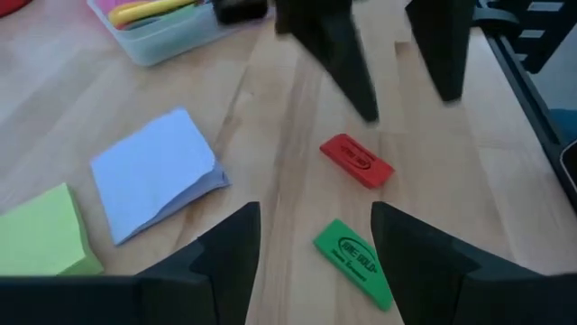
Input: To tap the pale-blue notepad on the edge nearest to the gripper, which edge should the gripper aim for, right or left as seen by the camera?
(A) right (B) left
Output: A
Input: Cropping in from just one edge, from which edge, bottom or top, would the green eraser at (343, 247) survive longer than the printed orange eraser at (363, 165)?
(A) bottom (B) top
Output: B
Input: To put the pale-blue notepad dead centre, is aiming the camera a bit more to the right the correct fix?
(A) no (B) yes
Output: A
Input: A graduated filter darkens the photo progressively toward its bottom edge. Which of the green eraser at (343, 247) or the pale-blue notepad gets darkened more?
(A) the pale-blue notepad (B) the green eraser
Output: B
